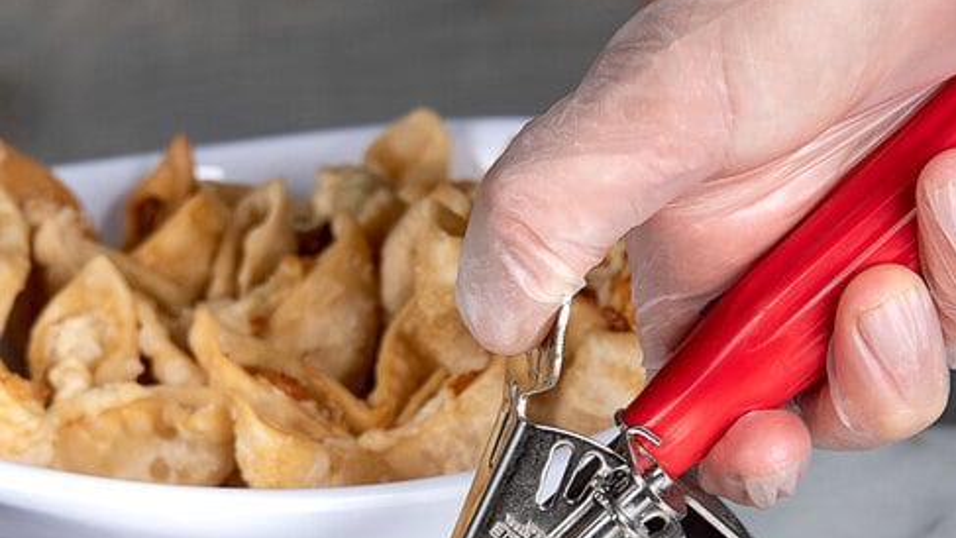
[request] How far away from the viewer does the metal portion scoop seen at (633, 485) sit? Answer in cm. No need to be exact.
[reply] 55 cm
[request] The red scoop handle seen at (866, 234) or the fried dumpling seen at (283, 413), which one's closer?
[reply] the red scoop handle
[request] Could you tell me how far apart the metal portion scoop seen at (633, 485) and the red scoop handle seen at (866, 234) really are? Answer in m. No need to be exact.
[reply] 0.06 m
